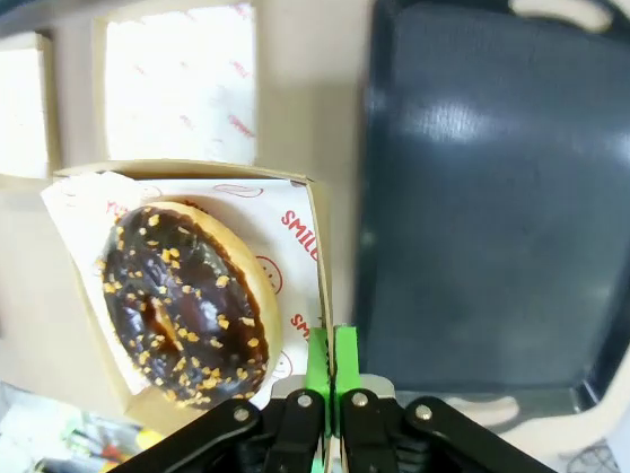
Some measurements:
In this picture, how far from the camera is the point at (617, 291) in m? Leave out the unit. 0.317
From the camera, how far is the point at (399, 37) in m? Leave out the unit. 0.261
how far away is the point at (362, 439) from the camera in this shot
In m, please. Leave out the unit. 0.084
